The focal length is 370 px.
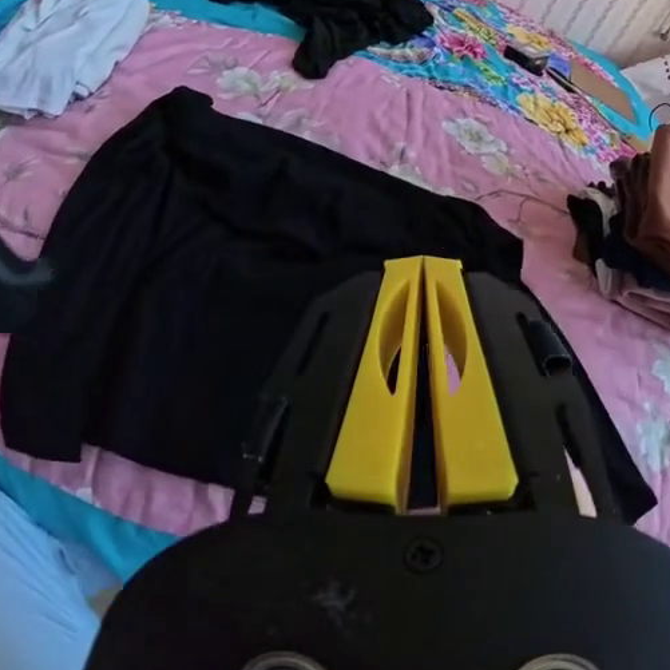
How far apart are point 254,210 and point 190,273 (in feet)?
0.347

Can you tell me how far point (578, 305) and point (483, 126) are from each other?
0.400 meters

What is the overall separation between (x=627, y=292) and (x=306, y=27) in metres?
0.830

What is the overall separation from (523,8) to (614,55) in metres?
0.533

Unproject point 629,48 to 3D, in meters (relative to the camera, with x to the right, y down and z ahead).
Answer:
(1.353, -1.339, 1.037)

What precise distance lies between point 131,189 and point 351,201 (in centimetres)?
27.0

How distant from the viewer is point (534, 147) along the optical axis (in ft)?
1.987

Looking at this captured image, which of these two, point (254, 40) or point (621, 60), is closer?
point (254, 40)

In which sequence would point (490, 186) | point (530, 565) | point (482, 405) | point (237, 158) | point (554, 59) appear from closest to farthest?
point (530, 565)
point (482, 405)
point (237, 158)
point (490, 186)
point (554, 59)

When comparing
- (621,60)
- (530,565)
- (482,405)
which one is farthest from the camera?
(621,60)

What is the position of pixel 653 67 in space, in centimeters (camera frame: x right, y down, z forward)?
(138.4, -116.7, 95.4)

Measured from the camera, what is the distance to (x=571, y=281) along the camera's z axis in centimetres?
48.0

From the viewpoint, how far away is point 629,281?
1.423 ft

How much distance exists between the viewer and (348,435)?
0.074m

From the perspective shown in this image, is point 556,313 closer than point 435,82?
Yes

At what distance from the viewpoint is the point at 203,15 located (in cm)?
63.5

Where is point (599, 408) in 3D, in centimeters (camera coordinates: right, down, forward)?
(31.2, 10.4, 37.8)

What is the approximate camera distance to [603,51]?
1107 millimetres

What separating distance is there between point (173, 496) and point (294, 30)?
0.856 metres

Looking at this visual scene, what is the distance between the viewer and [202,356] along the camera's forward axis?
364 mm

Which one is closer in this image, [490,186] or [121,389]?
[121,389]

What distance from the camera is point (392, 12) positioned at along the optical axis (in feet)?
2.171

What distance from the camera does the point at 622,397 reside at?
0.403m
